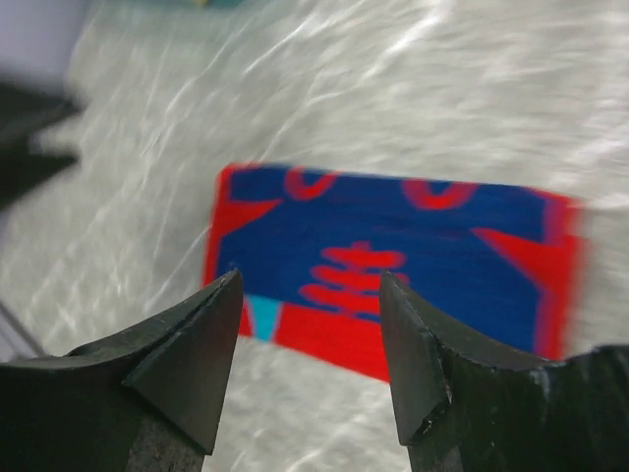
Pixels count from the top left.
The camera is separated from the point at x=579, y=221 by 8.7 inches.
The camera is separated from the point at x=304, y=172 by 11.9 inches.
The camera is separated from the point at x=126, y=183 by 16.5 inches.
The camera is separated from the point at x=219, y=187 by 13.7 inches.
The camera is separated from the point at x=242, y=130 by 13.8 inches.
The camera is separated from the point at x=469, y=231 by 9.3 inches.
